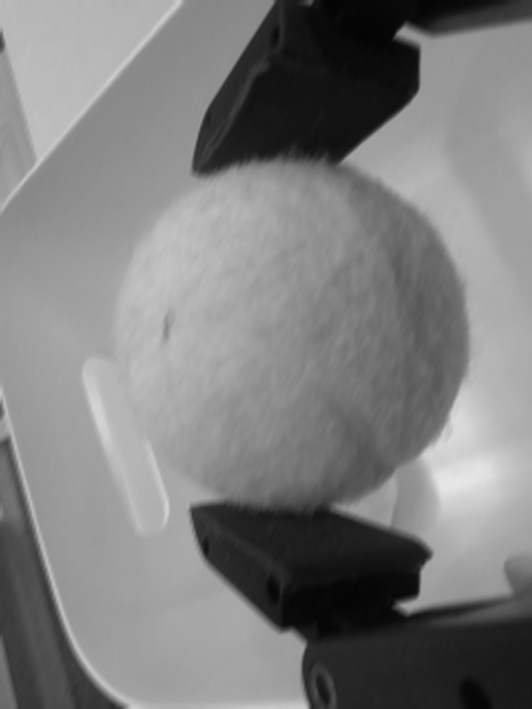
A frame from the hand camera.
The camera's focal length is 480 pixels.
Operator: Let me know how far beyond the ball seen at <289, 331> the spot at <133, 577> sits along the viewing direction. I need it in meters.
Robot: 0.10 metres
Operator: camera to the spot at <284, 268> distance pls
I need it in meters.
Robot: 0.08 metres
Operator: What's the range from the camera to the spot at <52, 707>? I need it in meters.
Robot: 1.40 metres
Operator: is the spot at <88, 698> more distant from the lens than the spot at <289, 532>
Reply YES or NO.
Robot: YES
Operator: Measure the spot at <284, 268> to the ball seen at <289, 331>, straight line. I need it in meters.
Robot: 0.01 metres
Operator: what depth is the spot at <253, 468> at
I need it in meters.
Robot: 0.09 metres
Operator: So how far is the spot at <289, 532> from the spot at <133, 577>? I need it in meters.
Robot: 0.12 metres
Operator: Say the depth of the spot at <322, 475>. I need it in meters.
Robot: 0.09 metres
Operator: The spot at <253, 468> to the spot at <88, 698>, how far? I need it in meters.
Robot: 1.66 metres
